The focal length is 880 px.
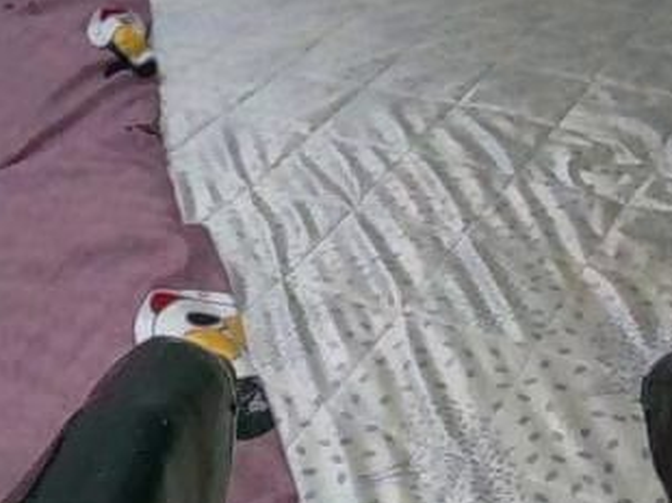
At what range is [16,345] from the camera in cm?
54.9

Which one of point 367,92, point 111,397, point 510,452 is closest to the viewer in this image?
point 111,397

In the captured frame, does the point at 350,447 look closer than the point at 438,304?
Yes

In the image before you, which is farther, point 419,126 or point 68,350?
point 419,126

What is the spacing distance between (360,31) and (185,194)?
0.325 meters

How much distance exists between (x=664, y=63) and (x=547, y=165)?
22.4cm

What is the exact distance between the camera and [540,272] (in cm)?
61.7

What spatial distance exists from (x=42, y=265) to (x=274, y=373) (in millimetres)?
179

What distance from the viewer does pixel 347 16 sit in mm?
978

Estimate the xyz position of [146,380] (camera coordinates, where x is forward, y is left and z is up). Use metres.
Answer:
(0.085, 0.018, -0.012)

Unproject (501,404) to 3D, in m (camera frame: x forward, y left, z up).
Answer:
(0.521, -0.100, -0.092)

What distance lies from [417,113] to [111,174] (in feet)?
0.903

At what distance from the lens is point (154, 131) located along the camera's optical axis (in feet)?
2.535

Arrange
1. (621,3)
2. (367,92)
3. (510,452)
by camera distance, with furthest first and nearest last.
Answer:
(621,3) > (367,92) > (510,452)

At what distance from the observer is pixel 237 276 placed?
63.5 centimetres

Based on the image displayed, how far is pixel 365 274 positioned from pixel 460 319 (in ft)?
0.268

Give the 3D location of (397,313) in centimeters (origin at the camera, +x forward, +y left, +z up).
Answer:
(59.2, -4.2, -4.2)

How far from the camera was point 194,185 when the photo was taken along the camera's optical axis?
0.734 m

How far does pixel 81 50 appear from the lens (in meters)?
0.862

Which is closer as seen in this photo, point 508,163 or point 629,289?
point 629,289

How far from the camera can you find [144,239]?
61.8 centimetres

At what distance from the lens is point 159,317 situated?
561mm

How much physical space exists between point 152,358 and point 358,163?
65.9cm
